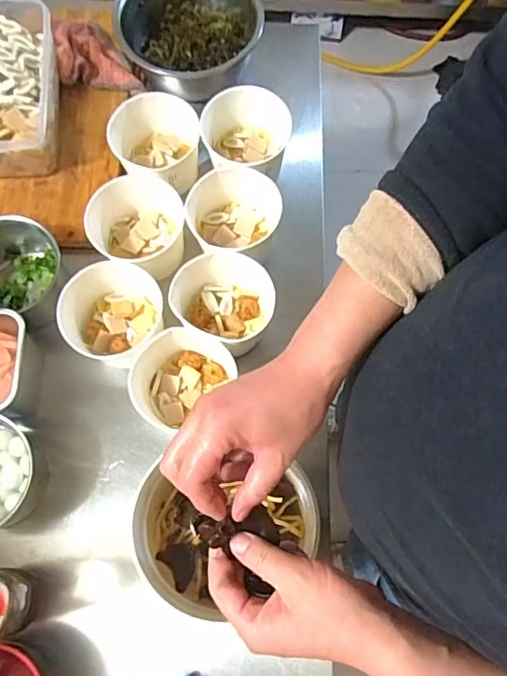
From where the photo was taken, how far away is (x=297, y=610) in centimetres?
35.0

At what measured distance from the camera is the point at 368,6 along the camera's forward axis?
1868 millimetres

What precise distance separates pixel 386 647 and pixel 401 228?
286 millimetres

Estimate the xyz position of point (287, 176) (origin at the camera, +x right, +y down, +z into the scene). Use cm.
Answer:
(5.1, -23.1, 78.2)

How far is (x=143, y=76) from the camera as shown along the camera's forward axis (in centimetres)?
79.9

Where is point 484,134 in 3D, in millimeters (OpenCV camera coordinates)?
(147, -127, 337)

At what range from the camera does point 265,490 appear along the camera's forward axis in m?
0.381

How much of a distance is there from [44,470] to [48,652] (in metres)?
0.215

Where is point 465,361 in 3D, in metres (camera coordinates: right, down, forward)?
(0.116, 0.014, 0.280)

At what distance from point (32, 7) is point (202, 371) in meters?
0.552

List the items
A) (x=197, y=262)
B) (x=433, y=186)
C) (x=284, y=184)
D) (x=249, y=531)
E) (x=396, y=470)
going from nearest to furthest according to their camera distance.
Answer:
(x=396, y=470) < (x=433, y=186) < (x=249, y=531) < (x=197, y=262) < (x=284, y=184)

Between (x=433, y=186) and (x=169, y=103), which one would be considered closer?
(x=433, y=186)

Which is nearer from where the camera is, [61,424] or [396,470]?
[396,470]

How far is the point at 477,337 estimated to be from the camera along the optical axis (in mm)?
279

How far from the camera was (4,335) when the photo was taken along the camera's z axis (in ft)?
2.108

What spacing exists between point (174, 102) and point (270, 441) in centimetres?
53.6

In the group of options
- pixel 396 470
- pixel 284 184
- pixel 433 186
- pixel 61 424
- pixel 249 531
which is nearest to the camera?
pixel 396 470

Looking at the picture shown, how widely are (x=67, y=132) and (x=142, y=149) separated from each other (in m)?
0.109

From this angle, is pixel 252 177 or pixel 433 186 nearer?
pixel 433 186

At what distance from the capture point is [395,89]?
192.6cm

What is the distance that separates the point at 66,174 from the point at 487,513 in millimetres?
704

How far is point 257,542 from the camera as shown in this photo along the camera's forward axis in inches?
15.27

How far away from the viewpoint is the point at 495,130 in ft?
1.097
